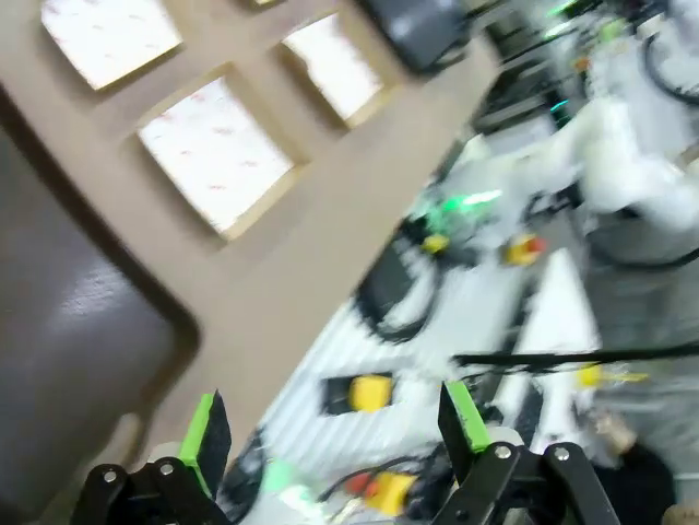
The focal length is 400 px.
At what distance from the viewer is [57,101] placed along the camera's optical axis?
281 millimetres

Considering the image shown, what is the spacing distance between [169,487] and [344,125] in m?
0.481

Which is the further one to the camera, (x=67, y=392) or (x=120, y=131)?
(x=120, y=131)

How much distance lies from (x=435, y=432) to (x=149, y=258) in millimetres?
640

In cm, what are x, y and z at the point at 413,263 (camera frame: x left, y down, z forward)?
(-13.6, -1.5, 75.0)

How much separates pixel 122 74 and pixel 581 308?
4.649 ft

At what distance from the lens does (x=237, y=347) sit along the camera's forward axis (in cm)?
37.5

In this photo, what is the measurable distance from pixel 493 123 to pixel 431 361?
1.899 meters

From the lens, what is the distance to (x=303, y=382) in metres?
0.579

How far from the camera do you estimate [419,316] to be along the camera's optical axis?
0.750m

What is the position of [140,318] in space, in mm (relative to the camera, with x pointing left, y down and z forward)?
(178, 42, 318)

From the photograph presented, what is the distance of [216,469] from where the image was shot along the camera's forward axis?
0.352 feet

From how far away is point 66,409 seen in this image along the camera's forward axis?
0.861 ft

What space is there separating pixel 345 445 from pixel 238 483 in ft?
0.639

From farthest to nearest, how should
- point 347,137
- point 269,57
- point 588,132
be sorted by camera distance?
point 588,132 → point 347,137 → point 269,57

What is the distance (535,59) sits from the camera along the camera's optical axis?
68.16 inches

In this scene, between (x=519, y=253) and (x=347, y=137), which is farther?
(x=519, y=253)

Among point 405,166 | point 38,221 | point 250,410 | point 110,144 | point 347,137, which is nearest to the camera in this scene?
point 38,221

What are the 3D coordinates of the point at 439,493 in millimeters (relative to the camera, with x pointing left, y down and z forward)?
(-196, 447, 694)

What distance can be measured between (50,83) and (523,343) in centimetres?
104.5

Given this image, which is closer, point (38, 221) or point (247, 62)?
point (38, 221)

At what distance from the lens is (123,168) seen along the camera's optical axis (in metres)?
0.322

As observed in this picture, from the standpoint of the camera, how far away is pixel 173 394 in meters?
0.328
